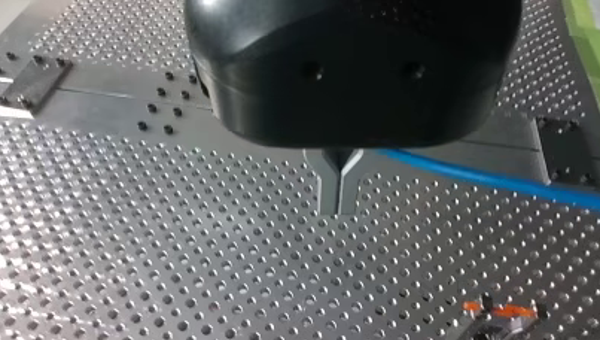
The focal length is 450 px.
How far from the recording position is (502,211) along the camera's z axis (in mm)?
453

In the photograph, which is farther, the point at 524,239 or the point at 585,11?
the point at 585,11

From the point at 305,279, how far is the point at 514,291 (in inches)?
7.33

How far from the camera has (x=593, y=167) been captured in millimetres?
494

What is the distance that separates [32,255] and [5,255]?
0.078 feet

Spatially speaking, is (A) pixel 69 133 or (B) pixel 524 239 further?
(A) pixel 69 133

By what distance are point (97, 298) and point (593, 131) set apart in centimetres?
55.7

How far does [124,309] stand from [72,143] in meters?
0.214

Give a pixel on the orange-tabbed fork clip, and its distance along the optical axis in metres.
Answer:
[500,310], 0.220 metres

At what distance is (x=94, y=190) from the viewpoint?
46.0cm

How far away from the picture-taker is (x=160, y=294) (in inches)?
15.33

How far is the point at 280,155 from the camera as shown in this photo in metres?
0.495

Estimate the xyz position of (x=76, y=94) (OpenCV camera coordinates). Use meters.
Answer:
(-0.268, -0.090, 0.550)

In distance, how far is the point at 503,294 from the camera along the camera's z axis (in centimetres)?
39.5

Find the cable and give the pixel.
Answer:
(503, 184)

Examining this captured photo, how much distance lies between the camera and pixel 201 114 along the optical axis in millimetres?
534

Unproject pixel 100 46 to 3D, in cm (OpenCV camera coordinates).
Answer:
(-26.6, -16.3, 61.1)

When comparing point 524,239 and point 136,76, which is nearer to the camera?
point 524,239

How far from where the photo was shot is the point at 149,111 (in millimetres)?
534
